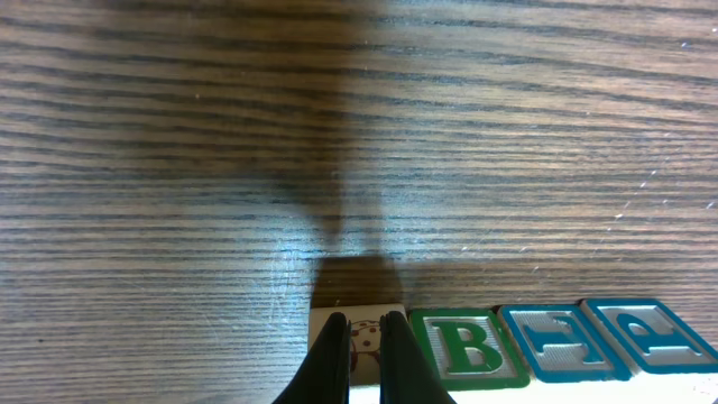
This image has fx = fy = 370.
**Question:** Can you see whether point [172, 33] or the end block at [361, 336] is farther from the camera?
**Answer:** My answer is the end block at [361, 336].

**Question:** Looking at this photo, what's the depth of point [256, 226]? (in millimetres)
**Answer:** Somewhere near 101 mm.

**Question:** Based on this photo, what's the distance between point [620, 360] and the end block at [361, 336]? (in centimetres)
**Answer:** It comes to 7.7 cm.

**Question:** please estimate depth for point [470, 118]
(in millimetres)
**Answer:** Depth: 91 mm.

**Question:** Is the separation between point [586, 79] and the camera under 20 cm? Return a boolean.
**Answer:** true

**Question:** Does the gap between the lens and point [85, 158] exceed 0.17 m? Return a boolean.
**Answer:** false

